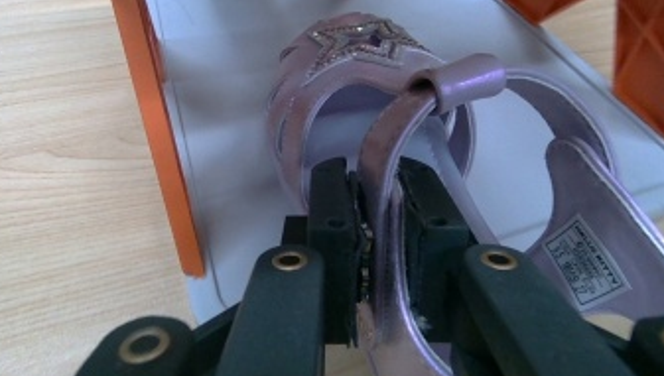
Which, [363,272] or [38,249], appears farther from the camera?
[38,249]

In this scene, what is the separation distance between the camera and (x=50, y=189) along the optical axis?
179 millimetres

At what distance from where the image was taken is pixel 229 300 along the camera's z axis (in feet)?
0.483

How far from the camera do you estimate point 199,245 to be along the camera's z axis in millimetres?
153

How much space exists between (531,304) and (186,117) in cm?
17.6

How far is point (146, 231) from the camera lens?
0.171 metres

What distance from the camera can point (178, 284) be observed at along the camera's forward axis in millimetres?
159

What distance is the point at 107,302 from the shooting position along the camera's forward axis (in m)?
0.152

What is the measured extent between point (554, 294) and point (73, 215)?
0.176 metres

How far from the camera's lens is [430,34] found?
263 millimetres

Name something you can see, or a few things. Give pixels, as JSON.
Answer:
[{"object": "purple sandal", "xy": [420, 140]}]

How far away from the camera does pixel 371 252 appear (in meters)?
0.089

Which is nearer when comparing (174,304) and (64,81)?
(174,304)

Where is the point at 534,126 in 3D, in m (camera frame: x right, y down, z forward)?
(0.104, -0.031, 0.219)

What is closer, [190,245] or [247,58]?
[190,245]

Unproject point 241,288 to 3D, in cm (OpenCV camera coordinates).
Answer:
(-3.2, 3.5, 15.1)

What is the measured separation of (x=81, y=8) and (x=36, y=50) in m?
0.047
